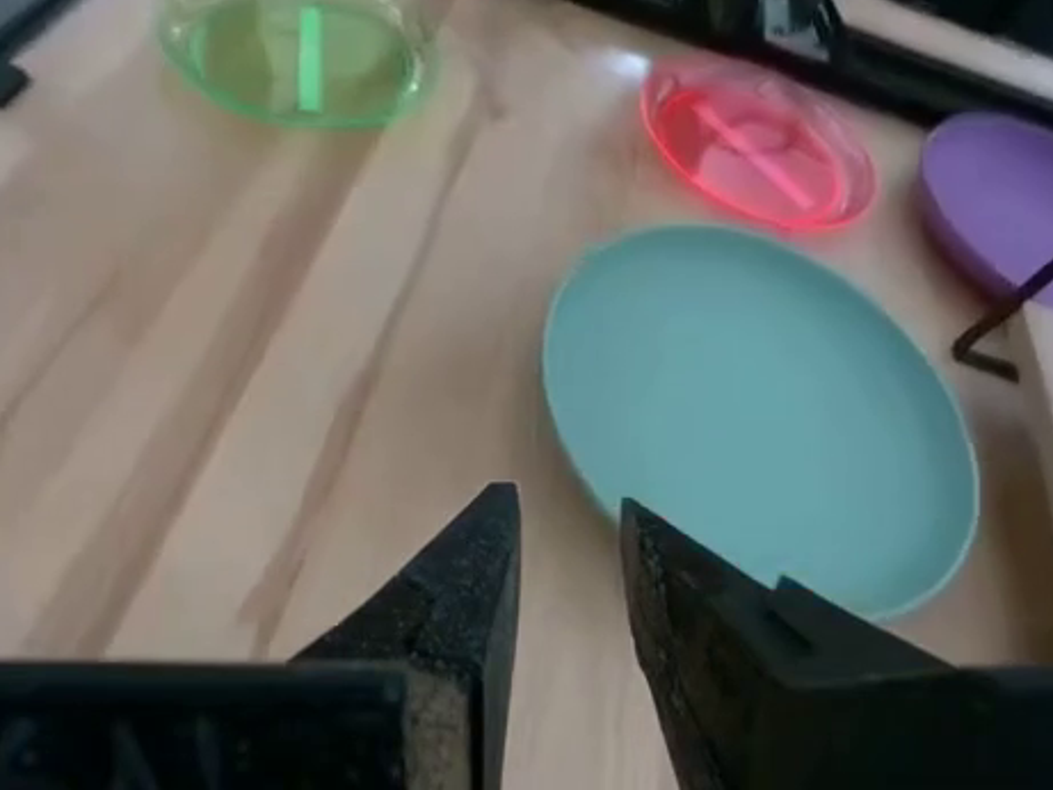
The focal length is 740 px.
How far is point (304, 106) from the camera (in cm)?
39.6
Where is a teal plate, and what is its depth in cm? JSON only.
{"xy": [757, 402], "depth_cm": 34.1}
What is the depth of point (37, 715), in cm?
3.7
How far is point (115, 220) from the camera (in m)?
0.328
